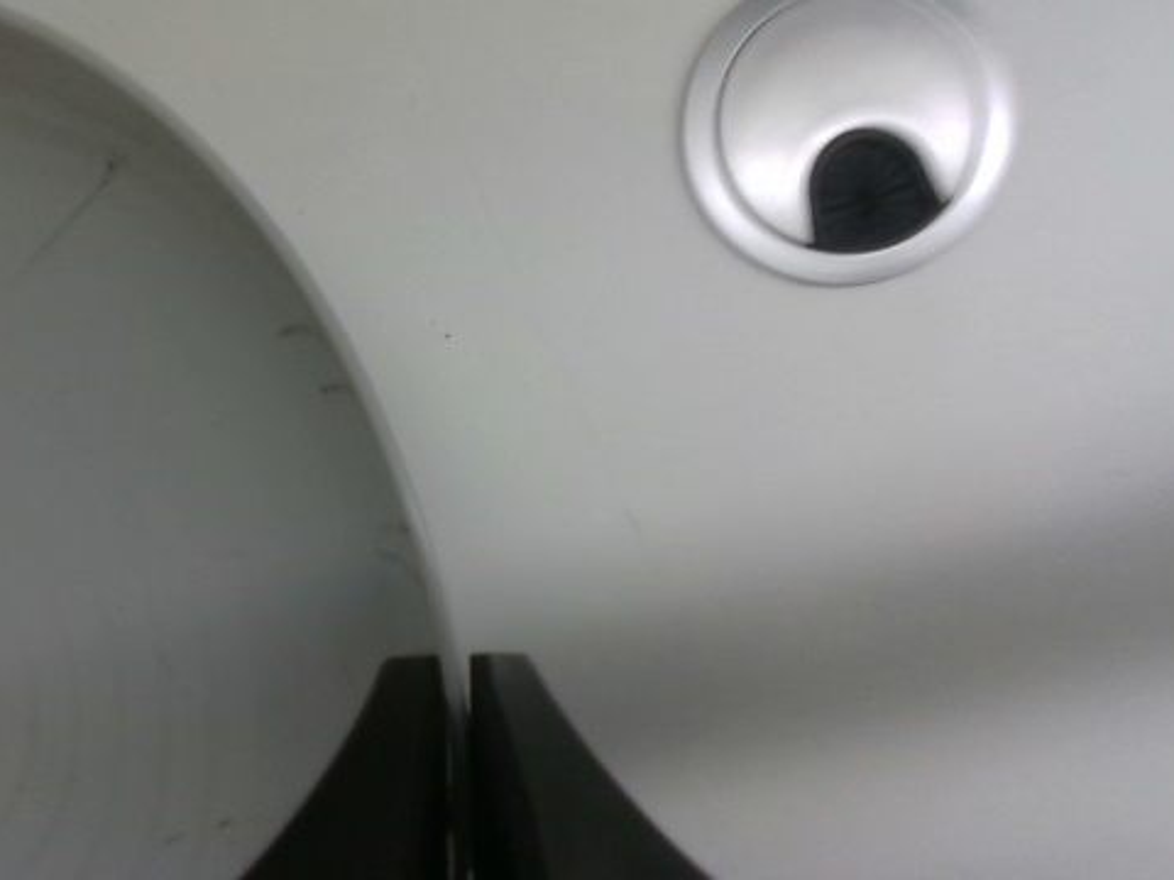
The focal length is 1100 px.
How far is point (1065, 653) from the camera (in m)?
0.20
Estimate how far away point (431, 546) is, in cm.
20.8
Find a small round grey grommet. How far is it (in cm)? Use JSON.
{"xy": [847, 125], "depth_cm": 20.8}
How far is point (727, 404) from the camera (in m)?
0.21
